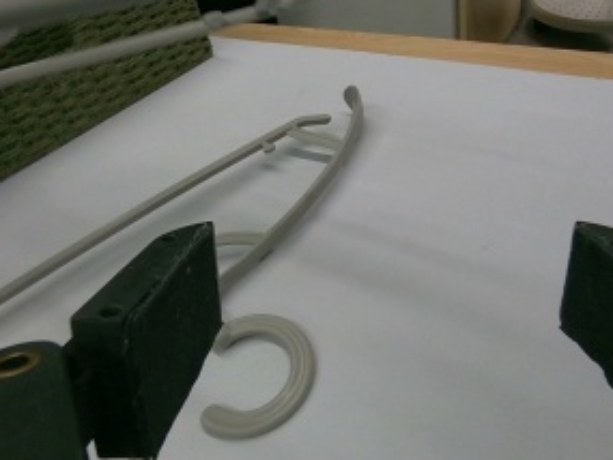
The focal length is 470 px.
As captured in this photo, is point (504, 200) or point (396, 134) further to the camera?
point (396, 134)

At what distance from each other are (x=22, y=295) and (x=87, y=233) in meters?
0.06

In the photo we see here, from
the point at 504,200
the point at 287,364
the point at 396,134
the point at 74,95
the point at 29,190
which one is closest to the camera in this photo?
the point at 287,364

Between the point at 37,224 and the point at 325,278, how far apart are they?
244 mm

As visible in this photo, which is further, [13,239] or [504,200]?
[13,239]

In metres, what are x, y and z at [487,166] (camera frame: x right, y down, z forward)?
(0.125, -0.044, 0.313)

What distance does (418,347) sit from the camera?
0.742 feet

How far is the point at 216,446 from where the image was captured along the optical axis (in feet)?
0.70

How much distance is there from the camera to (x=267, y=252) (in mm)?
294

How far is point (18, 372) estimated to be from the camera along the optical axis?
0.07 m

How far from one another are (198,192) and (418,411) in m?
0.23

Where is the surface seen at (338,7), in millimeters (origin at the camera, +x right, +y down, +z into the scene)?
(113, -772, 1593)

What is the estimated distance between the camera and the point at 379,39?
1.726 feet

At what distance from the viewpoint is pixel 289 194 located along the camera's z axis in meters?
0.34

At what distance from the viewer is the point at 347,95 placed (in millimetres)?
402

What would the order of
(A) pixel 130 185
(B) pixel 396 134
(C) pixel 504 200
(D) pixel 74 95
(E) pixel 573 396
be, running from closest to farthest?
1. (E) pixel 573 396
2. (C) pixel 504 200
3. (B) pixel 396 134
4. (A) pixel 130 185
5. (D) pixel 74 95

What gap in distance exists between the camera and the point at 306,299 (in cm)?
26.4

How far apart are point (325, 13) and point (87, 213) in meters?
1.49

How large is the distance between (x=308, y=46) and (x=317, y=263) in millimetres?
347

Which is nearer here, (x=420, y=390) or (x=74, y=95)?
(x=420, y=390)

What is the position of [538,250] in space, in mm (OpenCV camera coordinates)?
(130, 12, 251)

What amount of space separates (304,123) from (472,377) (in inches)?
9.87

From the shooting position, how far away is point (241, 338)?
0.25 m
